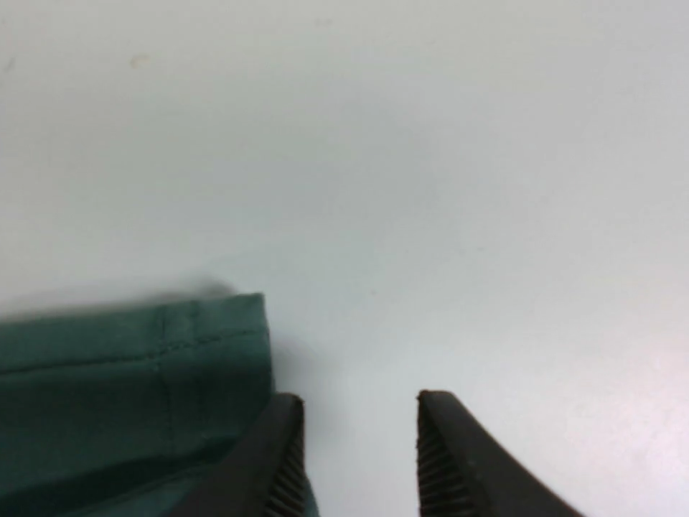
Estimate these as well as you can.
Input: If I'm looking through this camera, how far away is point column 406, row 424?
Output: 142 mm.
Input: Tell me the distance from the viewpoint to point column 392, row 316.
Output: 142 mm.
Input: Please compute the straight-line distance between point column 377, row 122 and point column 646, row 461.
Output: 100 mm.
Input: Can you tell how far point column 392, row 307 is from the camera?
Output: 142 mm.
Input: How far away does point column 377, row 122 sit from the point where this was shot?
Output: 143 mm.
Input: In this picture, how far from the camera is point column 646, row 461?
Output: 152 mm.
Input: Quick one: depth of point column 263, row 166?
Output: 138 mm.
